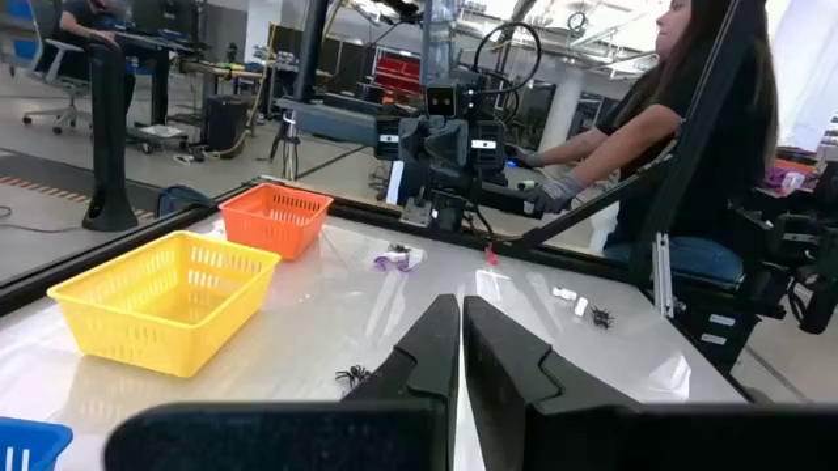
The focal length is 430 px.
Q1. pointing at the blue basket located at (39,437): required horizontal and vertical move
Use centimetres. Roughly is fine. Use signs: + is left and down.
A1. +19, +10

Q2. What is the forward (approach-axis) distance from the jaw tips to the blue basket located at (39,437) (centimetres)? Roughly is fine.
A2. 5

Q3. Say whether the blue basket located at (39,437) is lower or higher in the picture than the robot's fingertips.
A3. lower

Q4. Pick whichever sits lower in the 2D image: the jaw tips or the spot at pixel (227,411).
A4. the spot at pixel (227,411)

